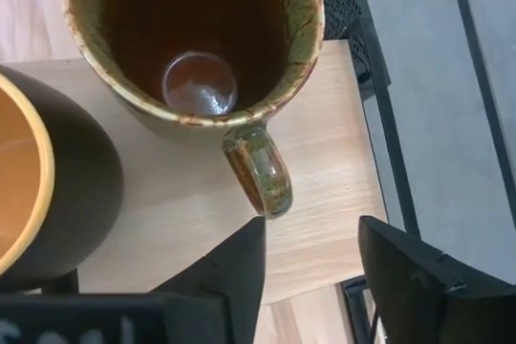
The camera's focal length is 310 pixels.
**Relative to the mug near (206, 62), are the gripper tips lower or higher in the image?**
lower

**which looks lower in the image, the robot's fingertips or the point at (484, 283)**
the point at (484, 283)

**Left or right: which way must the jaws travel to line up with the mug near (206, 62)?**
left

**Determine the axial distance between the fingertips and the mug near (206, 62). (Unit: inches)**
6.0

